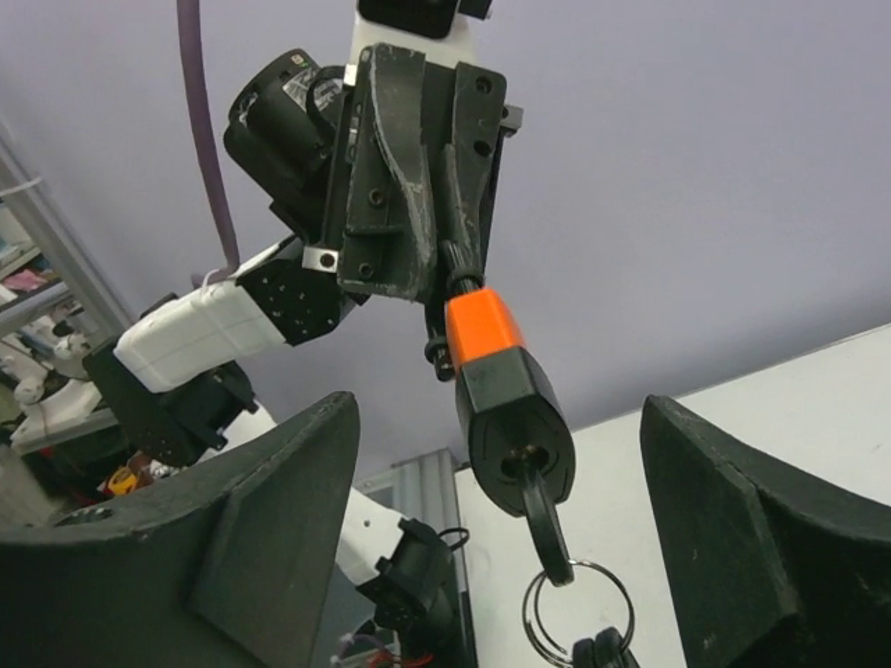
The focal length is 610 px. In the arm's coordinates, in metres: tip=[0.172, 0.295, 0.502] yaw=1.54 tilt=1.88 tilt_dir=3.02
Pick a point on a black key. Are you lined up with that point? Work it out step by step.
Black key: pixel (547, 526)
Spot straight below the gripper: (498, 406)
Gap right in the image ≈ 0.010 m
Gap up in the image ≈ -0.038 m
Image right, in the arm's axes = (cos(yaw), sin(yaw)) = (cos(1.54), sin(1.54)) = (0.031, 1.000)
Image up, in the arm's axes = (-sin(yaw), cos(yaw)) = (-1.000, 0.031)
Move = gap right * image right + gap up * image up = 0.010 * (0.031, 1.000) + (-0.038) * (-1.000, 0.031) = (0.038, 0.009) m
New position = tip + move = (0.172, 0.295) + (0.038, 0.009) = (0.210, 0.304) m
Length of the move = sqrt(0.038^2 + 0.009^2) = 0.039 m
Lined up (within 0.02 m)? 0.039 >= 0.02, so no
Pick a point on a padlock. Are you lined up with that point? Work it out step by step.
Padlock: pixel (503, 397)
Spot straight below the gripper: (498, 406)
Gap right in the image ≈ 0.005 m
Gap up in the image ≈ -0.015 m
Image right, in the arm's axes = (cos(yaw), sin(yaw)) = (cos(1.54), sin(1.54)) = (0.031, 1.000)
Image up, in the arm's axes = (-sin(yaw), cos(yaw)) = (-1.000, 0.031)
Move = gap right * image right + gap up * image up = 0.005 * (0.031, 1.000) + (-0.015) * (-1.000, 0.031) = (0.015, 0.005) m
New position = tip + move = (0.172, 0.295) + (0.015, 0.005) = (0.187, 0.300) m
Length of the move = sqrt(0.015^2 + 0.005^2) = 0.016 m
Lined up (within 0.02 m)? 0.016 < 0.02, so yes
